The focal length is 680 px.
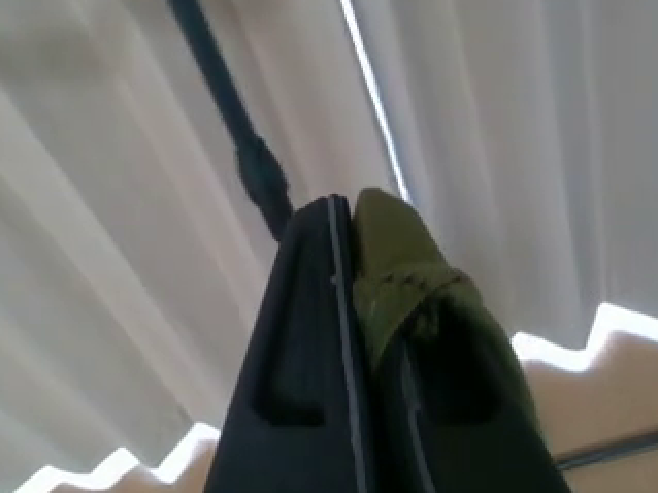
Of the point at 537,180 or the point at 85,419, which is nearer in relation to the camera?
the point at 537,180

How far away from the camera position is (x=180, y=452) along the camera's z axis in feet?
4.214

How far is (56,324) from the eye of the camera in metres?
1.002

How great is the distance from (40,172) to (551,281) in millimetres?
756

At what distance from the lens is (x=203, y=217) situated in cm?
87.3

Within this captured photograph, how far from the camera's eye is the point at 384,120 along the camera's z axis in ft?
2.647

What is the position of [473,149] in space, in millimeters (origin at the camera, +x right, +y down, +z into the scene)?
(182, -126, 883)

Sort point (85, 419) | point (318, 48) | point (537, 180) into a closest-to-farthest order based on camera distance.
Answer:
1. point (318, 48)
2. point (537, 180)
3. point (85, 419)

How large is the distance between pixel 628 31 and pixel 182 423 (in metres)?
0.976

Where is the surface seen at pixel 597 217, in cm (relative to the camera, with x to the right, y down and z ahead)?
(38.3, -4.2, 99.3)

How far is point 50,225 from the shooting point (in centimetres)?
88.2

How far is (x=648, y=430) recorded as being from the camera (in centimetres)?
110.0

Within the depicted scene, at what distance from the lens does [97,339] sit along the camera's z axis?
1047mm

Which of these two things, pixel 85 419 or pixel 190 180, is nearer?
pixel 190 180

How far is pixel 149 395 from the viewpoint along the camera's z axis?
1179 millimetres

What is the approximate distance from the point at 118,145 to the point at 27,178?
12.9 centimetres

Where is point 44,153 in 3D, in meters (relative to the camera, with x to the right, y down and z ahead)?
(-0.345, -0.112, 0.790)

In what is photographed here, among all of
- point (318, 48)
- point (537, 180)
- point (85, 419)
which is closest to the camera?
point (318, 48)

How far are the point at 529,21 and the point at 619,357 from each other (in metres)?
0.680

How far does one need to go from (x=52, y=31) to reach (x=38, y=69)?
0.048m

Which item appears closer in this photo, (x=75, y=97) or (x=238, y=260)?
(x=75, y=97)

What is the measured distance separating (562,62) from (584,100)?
75 mm

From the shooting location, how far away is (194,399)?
1.191 meters
